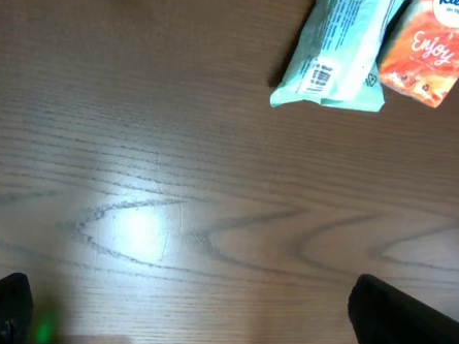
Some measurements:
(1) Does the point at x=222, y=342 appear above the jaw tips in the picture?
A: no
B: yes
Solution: A
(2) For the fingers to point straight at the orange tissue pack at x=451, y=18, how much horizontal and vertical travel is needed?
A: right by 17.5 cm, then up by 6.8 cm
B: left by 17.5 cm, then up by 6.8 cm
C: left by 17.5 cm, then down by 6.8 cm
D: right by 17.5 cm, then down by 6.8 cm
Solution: A
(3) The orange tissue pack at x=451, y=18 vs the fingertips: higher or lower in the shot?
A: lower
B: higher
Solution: B
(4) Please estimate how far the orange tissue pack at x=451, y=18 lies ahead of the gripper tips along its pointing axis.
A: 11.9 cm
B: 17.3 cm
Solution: B
